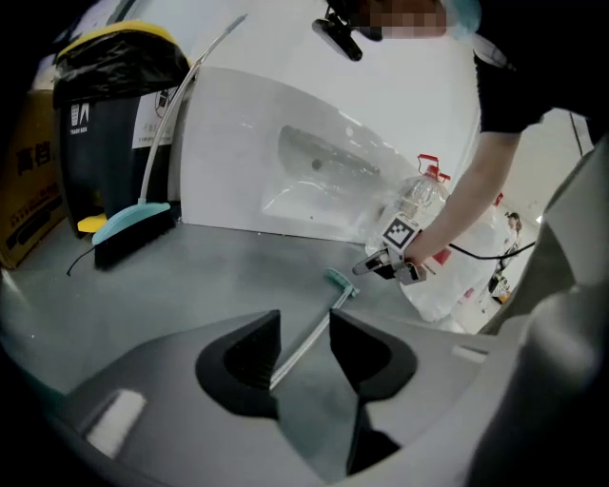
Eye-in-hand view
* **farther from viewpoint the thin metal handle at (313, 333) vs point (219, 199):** point (219, 199)
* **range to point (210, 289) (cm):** 27.6
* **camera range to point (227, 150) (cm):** 34.5
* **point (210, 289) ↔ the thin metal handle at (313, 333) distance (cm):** 24.3
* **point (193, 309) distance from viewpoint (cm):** 22.4
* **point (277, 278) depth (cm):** 37.9
